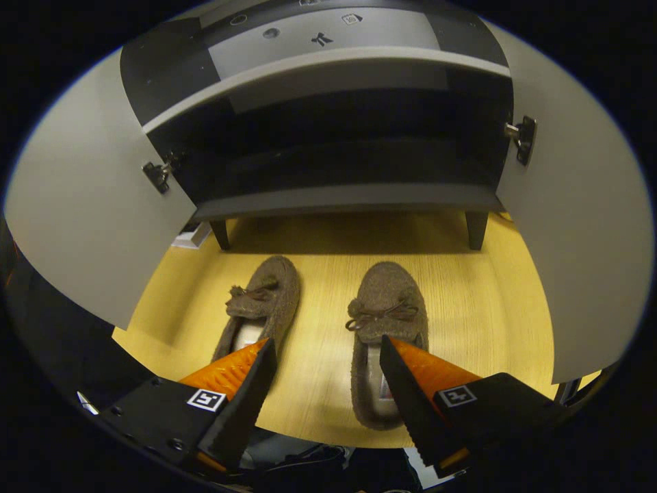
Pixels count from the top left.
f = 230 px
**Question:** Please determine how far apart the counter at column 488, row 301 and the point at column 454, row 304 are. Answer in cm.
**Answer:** 6.0 cm

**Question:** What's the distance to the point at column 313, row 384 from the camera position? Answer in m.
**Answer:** 0.229 m

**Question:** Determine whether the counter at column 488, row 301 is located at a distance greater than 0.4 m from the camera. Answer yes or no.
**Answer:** no

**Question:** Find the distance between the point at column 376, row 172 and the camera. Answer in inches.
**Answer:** 10.9 in

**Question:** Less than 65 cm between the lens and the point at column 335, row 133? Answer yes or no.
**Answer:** yes

